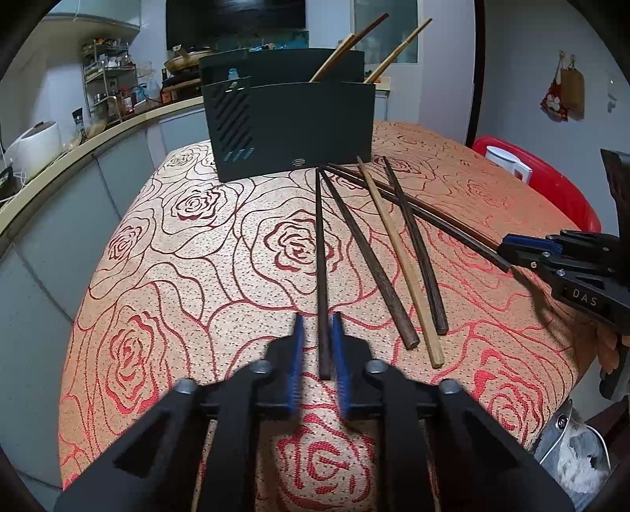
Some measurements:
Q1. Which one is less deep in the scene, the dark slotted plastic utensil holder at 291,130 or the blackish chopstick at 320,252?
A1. blackish chopstick

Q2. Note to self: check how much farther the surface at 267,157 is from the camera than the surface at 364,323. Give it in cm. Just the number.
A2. 14.2

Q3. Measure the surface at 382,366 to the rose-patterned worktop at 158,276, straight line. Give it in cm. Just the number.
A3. 16.9

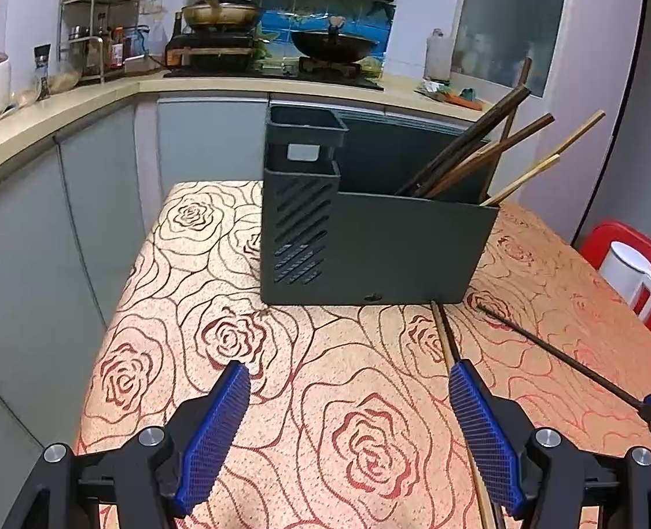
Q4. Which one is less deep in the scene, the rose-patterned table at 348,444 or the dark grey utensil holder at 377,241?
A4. rose-patterned table

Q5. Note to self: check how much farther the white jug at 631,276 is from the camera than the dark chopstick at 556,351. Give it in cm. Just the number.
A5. 28.2

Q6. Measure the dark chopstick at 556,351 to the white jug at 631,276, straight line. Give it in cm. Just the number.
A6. 53.6

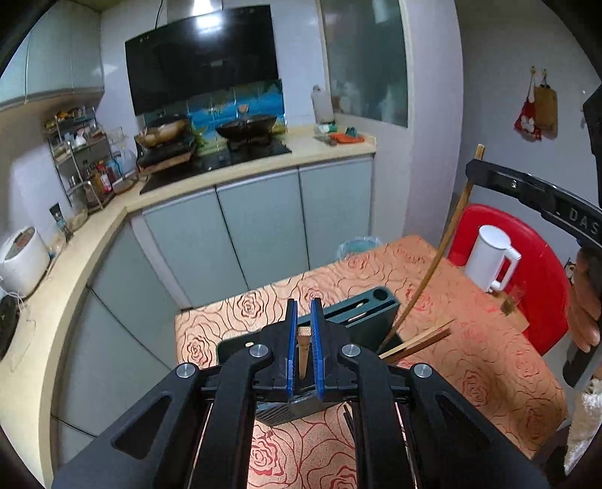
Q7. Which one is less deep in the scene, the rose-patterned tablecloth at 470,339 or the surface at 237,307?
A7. rose-patterned tablecloth at 470,339

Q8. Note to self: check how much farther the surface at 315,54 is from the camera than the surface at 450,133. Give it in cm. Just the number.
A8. 33.3

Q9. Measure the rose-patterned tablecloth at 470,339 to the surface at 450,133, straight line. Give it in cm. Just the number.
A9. 83.9

